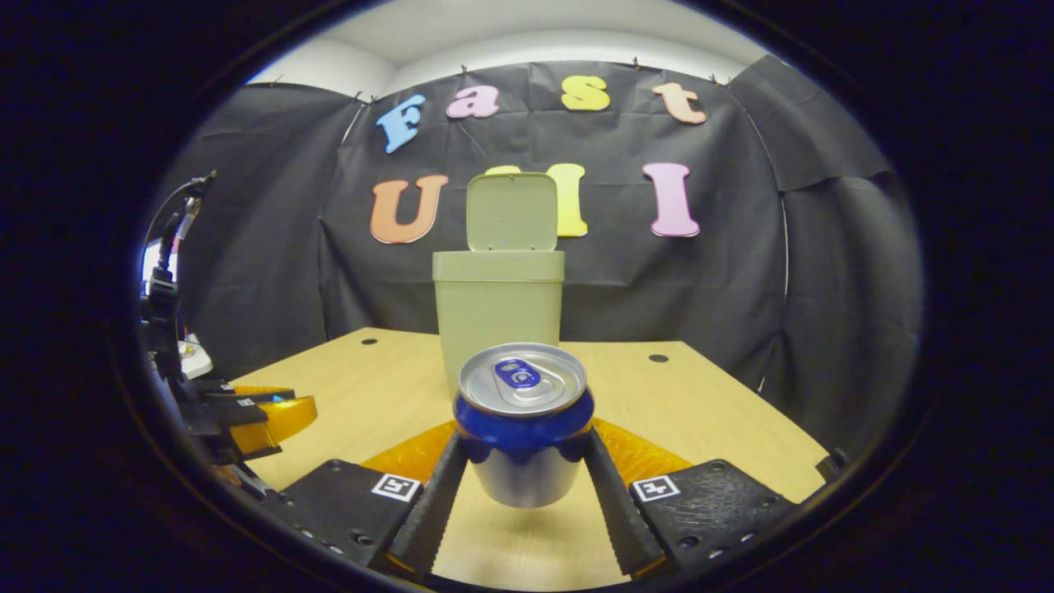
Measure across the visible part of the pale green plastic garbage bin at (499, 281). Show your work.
Actual span ≈ 18.7 cm
Edge pixels: (436, 289), (563, 275)
Span in pixels = √((563 − 436)² + (289 − 275)²) = 128 px
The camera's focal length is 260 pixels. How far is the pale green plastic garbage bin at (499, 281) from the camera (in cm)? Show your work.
Distance = focal length × actual span / span in pixels = 260 × 18.7 / 128 = 38.0 cm
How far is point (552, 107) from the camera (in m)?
0.735
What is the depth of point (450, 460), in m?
0.091
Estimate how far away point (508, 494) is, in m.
0.110
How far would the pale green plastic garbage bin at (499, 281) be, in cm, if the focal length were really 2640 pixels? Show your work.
Distance = focal length × actual span / span in pixels = 2640 × 18.7 / 128 = 385.7 cm
